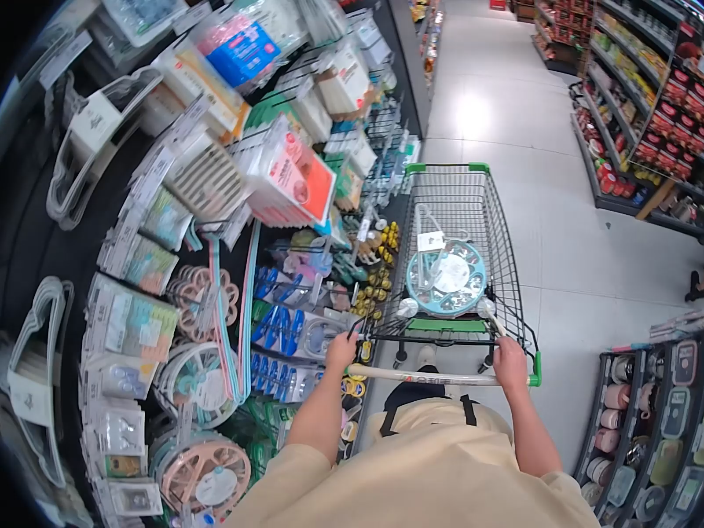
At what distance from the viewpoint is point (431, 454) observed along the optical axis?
32.5 centimetres

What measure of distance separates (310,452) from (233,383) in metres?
0.471

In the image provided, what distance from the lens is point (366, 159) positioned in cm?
116.9

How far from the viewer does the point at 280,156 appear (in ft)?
2.177

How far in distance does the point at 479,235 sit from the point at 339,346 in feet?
2.865

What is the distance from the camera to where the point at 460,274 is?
1.078 meters

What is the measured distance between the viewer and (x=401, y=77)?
4.702 ft

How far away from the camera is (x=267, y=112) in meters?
0.710

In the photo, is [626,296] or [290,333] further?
[626,296]

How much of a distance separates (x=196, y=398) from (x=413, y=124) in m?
2.021

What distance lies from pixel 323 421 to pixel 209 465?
1.707 ft

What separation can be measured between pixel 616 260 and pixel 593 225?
31.1cm

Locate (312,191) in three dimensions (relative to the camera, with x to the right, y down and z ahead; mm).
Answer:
(-120, -212, 771)

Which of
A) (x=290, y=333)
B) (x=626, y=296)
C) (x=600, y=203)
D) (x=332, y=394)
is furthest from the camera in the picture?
(x=600, y=203)

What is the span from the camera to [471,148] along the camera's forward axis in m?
1.929

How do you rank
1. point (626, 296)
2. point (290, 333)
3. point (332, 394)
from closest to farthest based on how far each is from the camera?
point (332, 394) → point (290, 333) → point (626, 296)

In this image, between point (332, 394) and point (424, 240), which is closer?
point (332, 394)

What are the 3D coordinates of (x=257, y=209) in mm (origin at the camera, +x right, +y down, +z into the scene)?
(-303, -174, 814)

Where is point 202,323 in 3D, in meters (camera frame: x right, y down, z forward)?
(-0.303, 0.114, 0.472)

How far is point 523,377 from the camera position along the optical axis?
47.0cm

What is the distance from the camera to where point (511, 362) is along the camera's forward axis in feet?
1.601

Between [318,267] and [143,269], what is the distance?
72.9 cm
